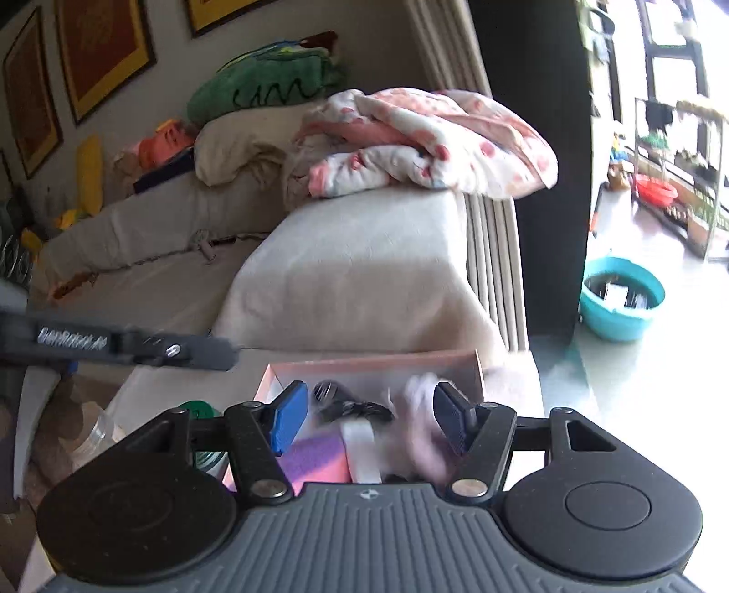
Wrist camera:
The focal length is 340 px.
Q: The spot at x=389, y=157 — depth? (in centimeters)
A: About 41.1 cm
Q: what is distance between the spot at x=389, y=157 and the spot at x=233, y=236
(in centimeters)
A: About 75.3 cm
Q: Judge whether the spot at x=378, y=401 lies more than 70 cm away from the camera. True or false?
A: False
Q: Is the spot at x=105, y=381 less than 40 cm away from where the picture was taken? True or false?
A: False
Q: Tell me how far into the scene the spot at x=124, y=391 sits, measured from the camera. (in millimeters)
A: About 426 mm
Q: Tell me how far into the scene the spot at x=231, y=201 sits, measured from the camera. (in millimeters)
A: About 953 mm
